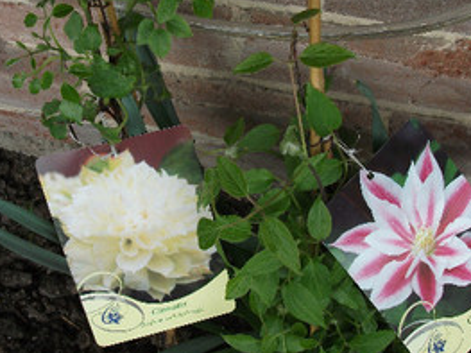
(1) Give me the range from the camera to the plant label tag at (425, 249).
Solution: Roughly 849 millimeters.
